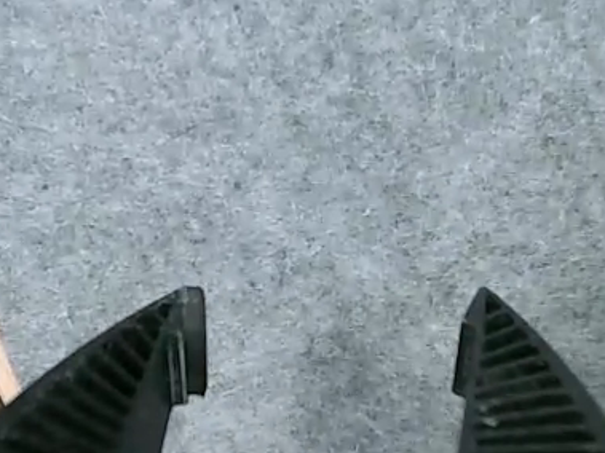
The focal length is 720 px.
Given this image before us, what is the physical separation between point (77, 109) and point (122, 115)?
0.011 meters

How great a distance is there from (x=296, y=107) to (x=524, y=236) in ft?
0.203

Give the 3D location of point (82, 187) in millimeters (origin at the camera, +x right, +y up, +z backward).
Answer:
(-54, 9, -172)

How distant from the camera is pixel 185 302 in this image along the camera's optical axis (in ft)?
0.392

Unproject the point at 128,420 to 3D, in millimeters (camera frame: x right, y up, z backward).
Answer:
(-23, -26, -97)

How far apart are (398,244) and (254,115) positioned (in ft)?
0.152

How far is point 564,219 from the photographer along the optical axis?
0.177 meters

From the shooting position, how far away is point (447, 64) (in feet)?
0.556

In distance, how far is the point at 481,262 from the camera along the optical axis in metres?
0.179

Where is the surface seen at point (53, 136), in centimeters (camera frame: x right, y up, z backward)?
(-6.0, 2.2, -17.0)

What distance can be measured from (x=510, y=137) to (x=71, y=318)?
0.115 metres

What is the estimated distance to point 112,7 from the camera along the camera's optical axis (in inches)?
6.38

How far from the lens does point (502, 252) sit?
0.179m

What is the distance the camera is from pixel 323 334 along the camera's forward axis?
183 millimetres

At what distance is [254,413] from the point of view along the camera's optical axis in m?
0.184

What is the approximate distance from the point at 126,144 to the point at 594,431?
116 mm

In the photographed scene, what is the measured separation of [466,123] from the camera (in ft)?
0.566
